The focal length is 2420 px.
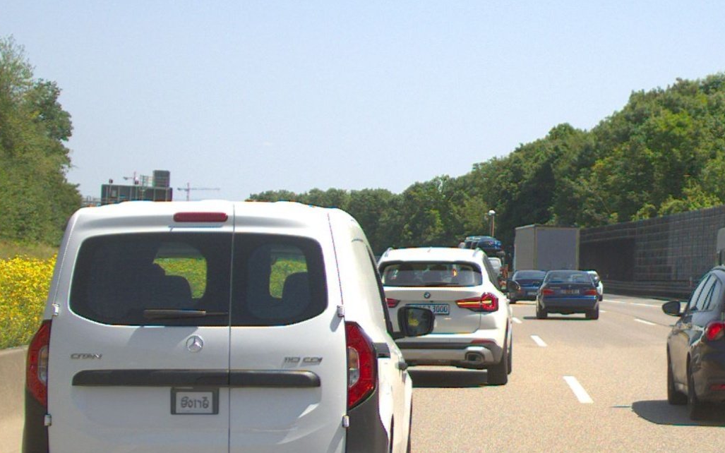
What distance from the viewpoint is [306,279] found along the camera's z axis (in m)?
10.7

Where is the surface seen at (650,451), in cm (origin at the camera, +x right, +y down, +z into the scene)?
(235, 183, 1966)

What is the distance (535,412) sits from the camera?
24868 mm

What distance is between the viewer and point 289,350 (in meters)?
10.8

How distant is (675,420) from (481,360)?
4596 millimetres

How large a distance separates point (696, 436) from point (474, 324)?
276 inches

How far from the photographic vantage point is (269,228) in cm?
1095

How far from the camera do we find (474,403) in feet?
86.1

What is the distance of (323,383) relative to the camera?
10.8 m

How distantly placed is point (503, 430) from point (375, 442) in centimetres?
1134

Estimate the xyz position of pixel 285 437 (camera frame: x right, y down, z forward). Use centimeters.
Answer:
(-34, 93, 1074)

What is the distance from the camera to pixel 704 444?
20.5 metres

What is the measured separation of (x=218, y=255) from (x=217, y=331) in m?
0.35

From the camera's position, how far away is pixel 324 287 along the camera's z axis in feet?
35.1

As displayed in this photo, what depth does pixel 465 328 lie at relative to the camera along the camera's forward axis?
27990 millimetres

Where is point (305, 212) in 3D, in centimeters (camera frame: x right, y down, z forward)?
(-27, -7, 1132)
